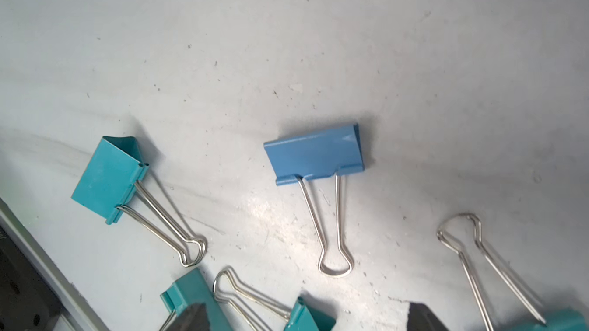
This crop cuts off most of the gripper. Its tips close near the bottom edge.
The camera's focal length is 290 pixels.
Query: For alignment with the light-blue binder clip at [316, 153], how much vertical motion in the tool frame does the gripper need in centimetres? Answer in a sentence.
Result: Offset is 1.6 cm up.
Query: What's the approach-axis offset to the light-blue binder clip at [316, 153] from the fingertips in centimetres? Tell me briefly.
Result: About 7.9 cm along the axis.
Query: What left-right shift would put the TCP in line with the light-blue binder clip at [316, 153] in centimetres? Tell me briefly.
Result: 0.4 cm right, roughly.
